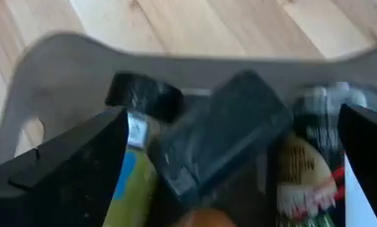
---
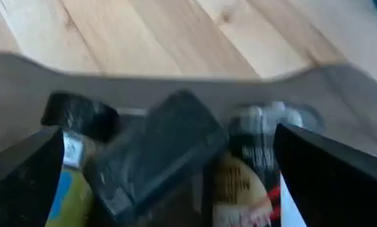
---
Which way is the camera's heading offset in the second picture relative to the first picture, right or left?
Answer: Right
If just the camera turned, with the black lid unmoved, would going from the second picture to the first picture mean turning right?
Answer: No
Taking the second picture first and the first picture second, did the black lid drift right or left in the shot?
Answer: Right
